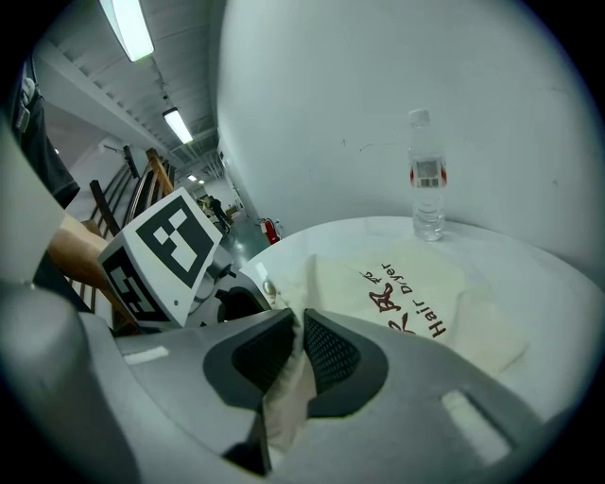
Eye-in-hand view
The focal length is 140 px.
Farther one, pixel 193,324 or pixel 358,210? pixel 358,210
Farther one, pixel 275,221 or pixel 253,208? pixel 253,208
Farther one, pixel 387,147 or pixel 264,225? pixel 264,225
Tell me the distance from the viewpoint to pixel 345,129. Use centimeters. 35.5
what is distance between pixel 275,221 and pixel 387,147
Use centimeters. 156.1
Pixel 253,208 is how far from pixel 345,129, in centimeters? 259.9
